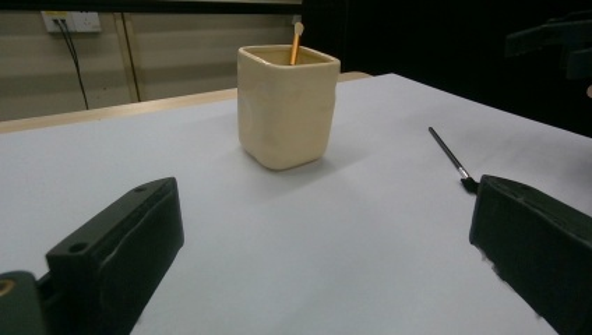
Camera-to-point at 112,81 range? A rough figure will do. 129 centimeters
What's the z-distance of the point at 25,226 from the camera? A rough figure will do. 23 centimeters
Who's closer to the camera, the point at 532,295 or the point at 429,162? The point at 532,295
